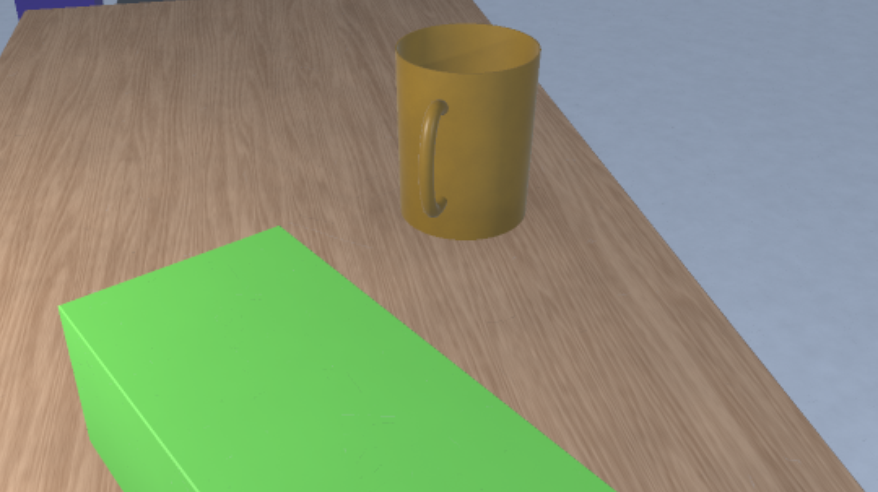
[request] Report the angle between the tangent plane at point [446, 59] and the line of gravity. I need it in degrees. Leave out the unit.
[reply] 1
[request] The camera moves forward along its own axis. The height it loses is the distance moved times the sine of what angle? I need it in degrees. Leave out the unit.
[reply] 32
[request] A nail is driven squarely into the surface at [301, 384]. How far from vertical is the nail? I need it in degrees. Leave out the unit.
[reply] 0
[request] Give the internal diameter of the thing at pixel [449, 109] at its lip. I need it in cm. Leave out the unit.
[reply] 9.6
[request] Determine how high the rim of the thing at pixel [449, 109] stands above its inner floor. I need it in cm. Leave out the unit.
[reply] 12.3
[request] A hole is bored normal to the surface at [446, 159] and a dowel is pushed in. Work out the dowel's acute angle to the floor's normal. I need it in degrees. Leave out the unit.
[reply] 89
